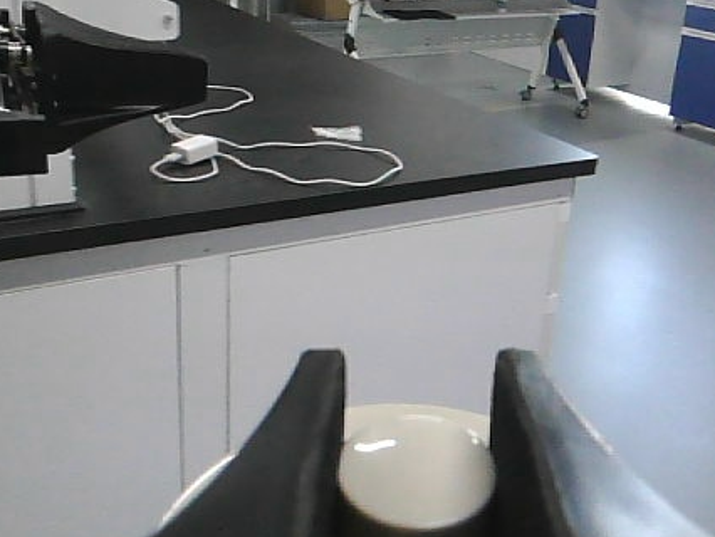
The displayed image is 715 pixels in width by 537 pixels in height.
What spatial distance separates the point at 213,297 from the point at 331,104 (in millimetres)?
535

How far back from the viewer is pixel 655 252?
2868 mm

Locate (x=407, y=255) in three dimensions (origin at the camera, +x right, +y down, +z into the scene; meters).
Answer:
(0.068, -0.017, 1.124)

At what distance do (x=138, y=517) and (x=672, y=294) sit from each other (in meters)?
1.943

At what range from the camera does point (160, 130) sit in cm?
124.0

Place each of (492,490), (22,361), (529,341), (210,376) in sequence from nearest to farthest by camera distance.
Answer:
(492,490), (22,361), (210,376), (529,341)

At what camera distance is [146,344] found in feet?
3.307

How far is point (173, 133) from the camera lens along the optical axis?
1216 millimetres

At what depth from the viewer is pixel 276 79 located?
1593 mm

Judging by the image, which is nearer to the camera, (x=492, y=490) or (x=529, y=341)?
(x=492, y=490)

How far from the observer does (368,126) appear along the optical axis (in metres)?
1.299

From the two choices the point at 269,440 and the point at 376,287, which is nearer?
the point at 269,440

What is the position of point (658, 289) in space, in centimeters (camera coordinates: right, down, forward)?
(96.3, 6.8, 259.5)

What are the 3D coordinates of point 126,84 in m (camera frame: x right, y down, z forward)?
(-0.099, -0.079, 0.359)

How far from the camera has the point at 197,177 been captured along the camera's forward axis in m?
1.043

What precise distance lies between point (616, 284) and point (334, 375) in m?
2.654

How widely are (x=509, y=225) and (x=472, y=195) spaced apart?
0.094 meters

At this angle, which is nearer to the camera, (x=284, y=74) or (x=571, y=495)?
(x=571, y=495)

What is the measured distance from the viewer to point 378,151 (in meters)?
1.169

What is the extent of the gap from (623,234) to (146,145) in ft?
7.336

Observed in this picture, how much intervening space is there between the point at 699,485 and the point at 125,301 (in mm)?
1329

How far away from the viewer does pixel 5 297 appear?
0.912 m

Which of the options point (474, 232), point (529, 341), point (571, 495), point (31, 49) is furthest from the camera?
point (529, 341)
